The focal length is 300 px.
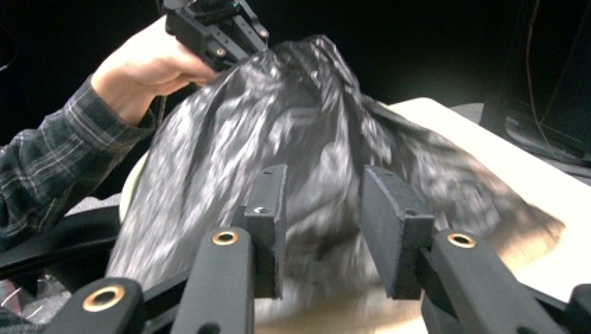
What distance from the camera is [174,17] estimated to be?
24.7 cm

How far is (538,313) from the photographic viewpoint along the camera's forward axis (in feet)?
0.156

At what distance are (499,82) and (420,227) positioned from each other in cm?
166.2

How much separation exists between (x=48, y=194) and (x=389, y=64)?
52.07 inches

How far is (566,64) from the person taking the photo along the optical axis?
1.258 meters

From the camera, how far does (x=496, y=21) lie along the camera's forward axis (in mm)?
1337

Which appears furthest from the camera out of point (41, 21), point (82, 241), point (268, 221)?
point (41, 21)

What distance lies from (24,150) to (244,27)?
30.4cm

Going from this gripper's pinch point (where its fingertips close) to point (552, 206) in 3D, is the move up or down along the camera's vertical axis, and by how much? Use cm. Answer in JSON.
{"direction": "down", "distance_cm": 4.5}

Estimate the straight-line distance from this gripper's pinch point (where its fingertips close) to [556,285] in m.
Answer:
0.339

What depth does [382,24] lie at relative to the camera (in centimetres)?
125.7

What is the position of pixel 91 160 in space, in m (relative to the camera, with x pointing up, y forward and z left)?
(0.007, 0.361, 0.245)

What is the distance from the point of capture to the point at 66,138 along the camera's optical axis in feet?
1.135

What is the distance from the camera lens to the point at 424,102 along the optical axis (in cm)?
67.0

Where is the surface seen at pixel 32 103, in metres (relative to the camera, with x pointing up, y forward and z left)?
(0.234, 1.111, 0.969)

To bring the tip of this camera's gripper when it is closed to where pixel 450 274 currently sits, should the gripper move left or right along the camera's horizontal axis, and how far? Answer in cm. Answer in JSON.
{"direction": "right", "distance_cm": 2.2}

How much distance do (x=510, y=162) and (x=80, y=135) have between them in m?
0.593

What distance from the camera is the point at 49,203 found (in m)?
0.378

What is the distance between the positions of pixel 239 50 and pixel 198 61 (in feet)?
0.123

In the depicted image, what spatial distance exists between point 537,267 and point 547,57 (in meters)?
1.400

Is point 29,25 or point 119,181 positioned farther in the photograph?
point 119,181

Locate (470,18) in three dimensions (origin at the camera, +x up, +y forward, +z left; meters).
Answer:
(0.648, 1.313, -0.766)

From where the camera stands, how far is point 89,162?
362 millimetres

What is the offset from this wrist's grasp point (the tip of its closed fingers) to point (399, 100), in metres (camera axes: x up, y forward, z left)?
(0.328, 1.359, -0.499)

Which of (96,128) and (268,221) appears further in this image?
(96,128)

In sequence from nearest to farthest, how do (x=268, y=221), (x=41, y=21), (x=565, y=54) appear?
(x=268, y=221) → (x=41, y=21) → (x=565, y=54)

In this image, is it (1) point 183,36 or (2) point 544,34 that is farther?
(2) point 544,34
